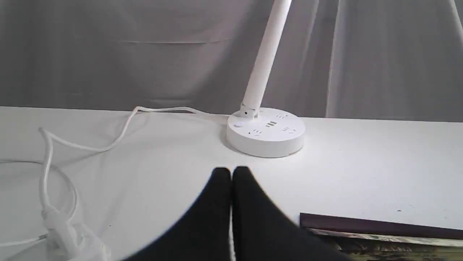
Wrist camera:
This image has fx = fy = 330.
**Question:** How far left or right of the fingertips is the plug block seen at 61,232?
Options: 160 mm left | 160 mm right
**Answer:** 160 mm left

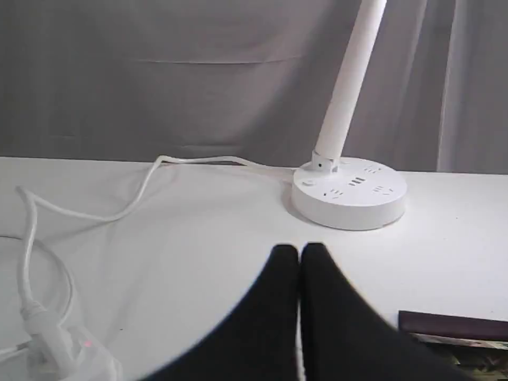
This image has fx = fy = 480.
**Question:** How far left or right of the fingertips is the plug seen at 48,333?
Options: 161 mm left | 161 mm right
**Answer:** 161 mm left

